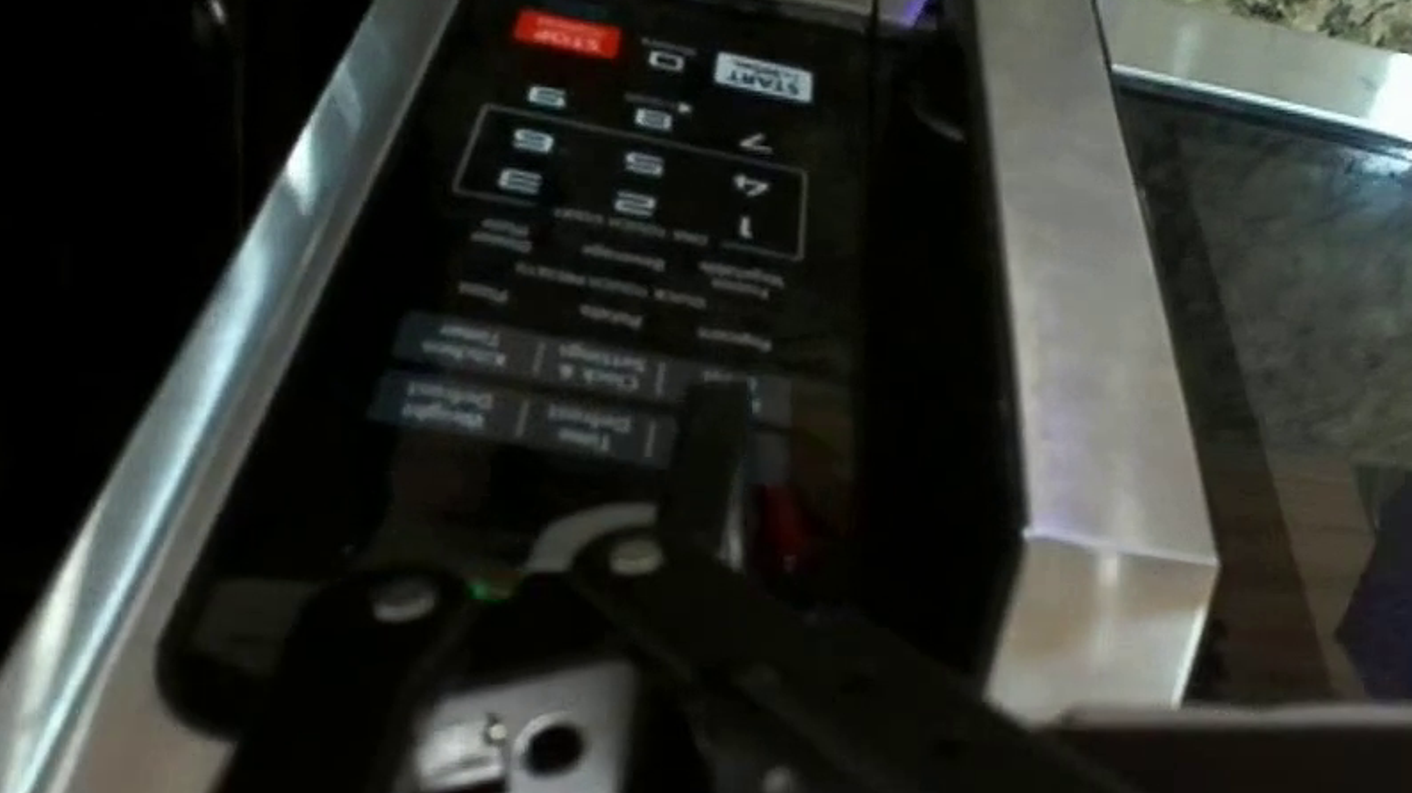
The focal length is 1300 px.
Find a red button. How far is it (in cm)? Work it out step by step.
Position in the image: (548, 31)
Opposite edges: (517, 23), (619, 45)
Apparent span = √((619 - 517)² + (45 - 23)²) = 104 px
True span ≈ 2.2 cm
Distance = focal length · true span / apparent span = 1300 · 2.2 / 104 = 27.5 cm
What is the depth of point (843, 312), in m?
0.23
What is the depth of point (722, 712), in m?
0.09
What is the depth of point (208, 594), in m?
0.17
